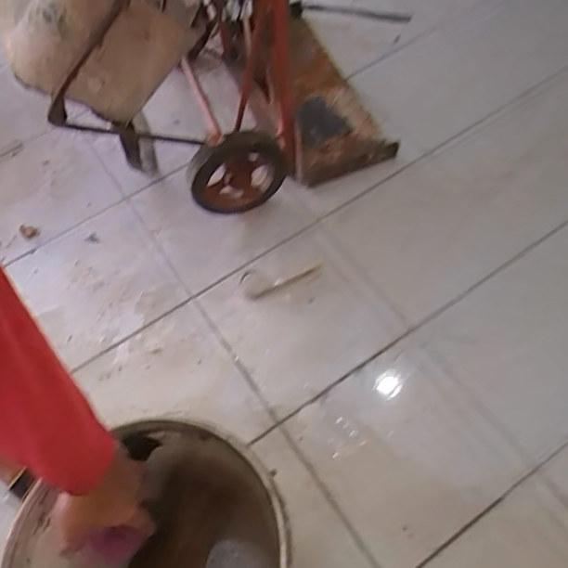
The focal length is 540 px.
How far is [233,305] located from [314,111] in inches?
19.02

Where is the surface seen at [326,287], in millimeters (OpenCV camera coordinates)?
(83, 6, 1052)

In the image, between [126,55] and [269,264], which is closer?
[126,55]

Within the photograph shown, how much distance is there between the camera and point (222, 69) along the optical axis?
128.5cm

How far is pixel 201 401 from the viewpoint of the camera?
93.3 cm

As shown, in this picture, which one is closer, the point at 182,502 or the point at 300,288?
the point at 182,502

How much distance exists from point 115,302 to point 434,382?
616mm

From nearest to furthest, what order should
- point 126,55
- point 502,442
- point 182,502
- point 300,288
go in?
point 182,502
point 126,55
point 502,442
point 300,288

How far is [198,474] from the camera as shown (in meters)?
0.716

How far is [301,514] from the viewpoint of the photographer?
33.89 inches

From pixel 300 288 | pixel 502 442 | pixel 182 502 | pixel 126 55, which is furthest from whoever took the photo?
pixel 300 288

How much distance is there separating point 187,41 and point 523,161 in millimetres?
832

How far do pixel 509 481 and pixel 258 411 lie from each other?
1.411 ft

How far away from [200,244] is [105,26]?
1.475 feet

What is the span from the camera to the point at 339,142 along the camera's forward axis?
1.277 m

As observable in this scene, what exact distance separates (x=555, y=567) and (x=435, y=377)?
1.108 feet

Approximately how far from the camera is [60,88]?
31.26 inches

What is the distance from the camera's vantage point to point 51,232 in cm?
109.2

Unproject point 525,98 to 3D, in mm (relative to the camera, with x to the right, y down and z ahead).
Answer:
(635, -486, 1407)

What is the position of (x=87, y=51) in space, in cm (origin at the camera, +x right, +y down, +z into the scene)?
(-27.9, -33.1, 76.2)

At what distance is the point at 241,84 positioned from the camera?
3.849 ft

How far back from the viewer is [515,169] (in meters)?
1.236

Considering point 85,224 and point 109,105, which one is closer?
point 109,105
